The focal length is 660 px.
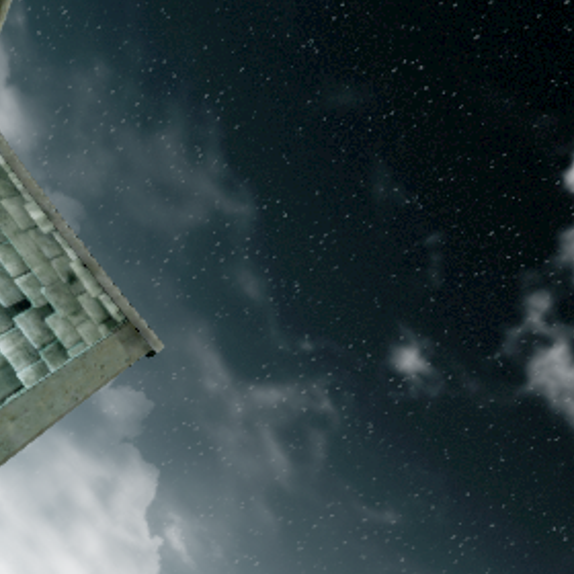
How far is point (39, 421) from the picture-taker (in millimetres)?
10452

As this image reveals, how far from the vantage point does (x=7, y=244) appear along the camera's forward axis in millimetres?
12082

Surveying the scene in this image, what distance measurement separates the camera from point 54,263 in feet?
42.0

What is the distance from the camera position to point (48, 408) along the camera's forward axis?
10725mm

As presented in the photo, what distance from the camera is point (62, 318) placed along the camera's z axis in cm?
1217

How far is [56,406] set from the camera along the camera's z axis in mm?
10885

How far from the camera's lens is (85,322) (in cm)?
1259

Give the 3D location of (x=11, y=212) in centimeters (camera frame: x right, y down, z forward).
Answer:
(-538, -130, 1262)

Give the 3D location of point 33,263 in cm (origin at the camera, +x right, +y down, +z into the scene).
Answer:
(-490, -33, 1237)

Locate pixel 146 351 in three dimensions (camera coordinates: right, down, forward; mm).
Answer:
(-3029, 1474, 13502)

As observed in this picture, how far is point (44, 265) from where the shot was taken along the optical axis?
12559 mm

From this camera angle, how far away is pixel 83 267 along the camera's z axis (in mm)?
13402
